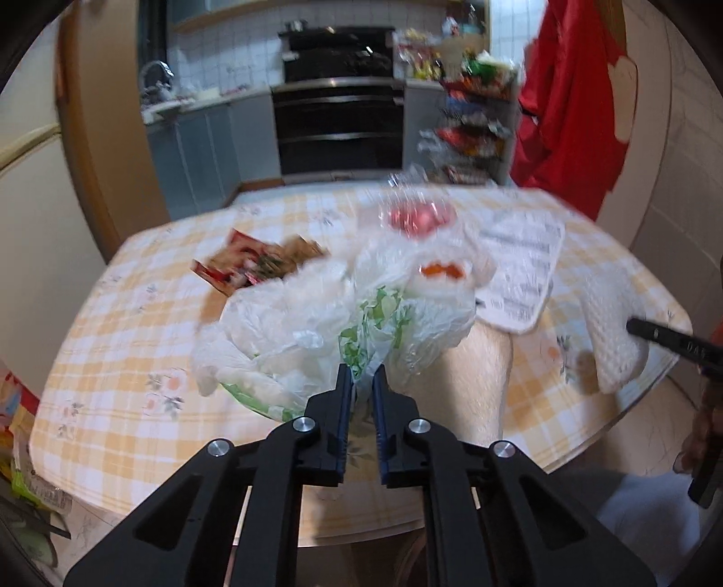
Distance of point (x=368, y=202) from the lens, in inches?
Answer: Its depth is about 21.0 inches.
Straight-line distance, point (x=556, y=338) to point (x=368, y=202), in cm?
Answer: Somewhere around 41.8 centimeters.
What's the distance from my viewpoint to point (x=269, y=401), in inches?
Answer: Estimated at 4.9 inches.
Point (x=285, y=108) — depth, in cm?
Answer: Approximately 152.7 centimeters.
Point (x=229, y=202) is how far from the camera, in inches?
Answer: It's about 67.1 inches away.
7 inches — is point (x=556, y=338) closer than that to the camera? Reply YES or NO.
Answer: NO.
